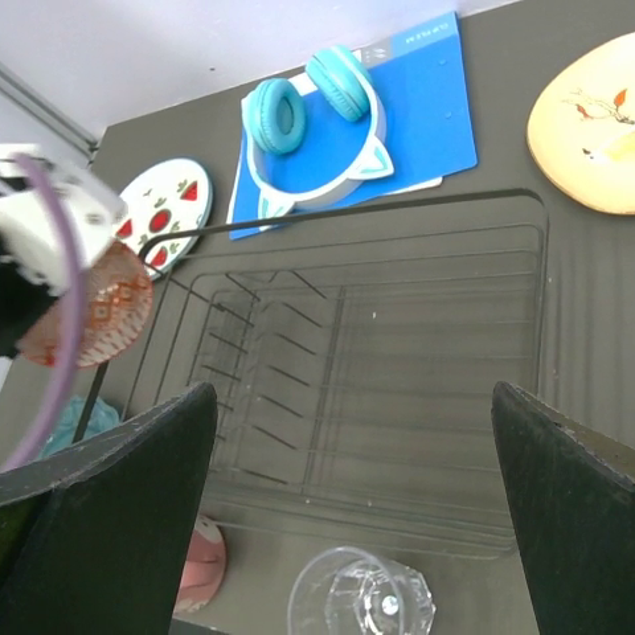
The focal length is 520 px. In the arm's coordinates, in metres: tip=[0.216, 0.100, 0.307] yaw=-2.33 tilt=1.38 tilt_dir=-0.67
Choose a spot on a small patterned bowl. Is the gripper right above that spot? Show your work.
Small patterned bowl: at (118, 281)
Going straight down, the gripper lands at: (525, 518)
Error right in the picture ≈ -0.280 m
Error up in the picture ≈ 0.183 m
Picture right, in the arm's axes = (cos(yaw), sin(yaw)) = (cos(-2.33), sin(-2.33)) = (-0.688, -0.725)
Picture up, in the arm's axes = (-sin(yaw), cos(yaw)) = (0.725, -0.688)
Move = error right × picture right + error up × picture up = -0.280 × (-0.688, -0.725) + 0.183 × (0.725, -0.688) = (0.325, 0.077) m
New position = tip + move = (0.216, 0.100) + (0.325, 0.077) = (0.541, 0.177) m
Distance to move = √(0.325² + 0.077²) = 0.334 m
Lined up (within 0.02 m)? 0.334 ≥ 0.02, so no
